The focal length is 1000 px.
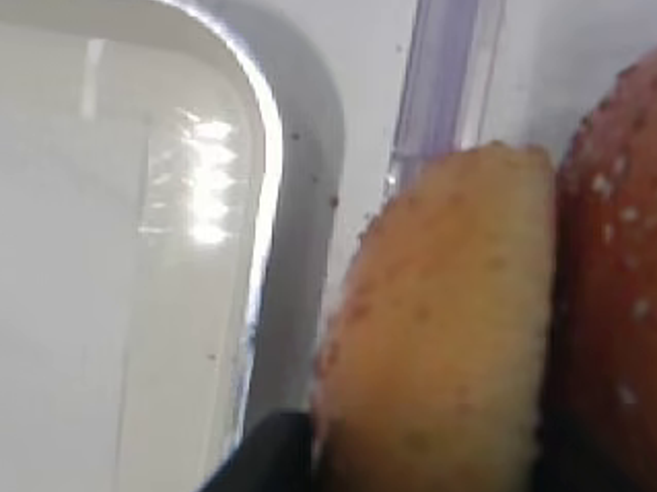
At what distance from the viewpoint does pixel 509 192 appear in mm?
114

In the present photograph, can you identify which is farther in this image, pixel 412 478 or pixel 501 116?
pixel 501 116

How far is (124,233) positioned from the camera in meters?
0.21

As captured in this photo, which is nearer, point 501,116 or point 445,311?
point 445,311

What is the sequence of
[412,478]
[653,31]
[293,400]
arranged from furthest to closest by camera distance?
[293,400], [653,31], [412,478]

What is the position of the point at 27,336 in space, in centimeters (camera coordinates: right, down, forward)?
(-6.3, 1.9, 21.9)

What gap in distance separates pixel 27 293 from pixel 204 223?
41 millimetres

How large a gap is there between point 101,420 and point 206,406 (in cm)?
2.3

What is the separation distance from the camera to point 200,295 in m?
0.21

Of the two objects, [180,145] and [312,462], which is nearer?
[312,462]

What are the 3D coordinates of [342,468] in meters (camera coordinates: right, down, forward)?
(0.001, 0.023, 0.103)

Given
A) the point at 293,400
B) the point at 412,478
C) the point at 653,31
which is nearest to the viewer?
the point at 412,478

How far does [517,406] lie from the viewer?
9.9 cm

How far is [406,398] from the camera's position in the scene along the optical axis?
99 millimetres

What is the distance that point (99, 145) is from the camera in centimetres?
21.2

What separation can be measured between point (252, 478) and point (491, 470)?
23mm

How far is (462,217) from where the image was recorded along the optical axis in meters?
0.11

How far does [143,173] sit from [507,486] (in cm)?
13.3

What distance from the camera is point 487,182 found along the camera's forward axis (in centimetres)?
11.5

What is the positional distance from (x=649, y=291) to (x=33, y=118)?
0.475ft

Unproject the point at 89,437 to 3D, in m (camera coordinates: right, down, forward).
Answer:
(-0.051, 0.041, 0.220)

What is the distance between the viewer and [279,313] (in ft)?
0.68

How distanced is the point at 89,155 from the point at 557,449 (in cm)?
13.7
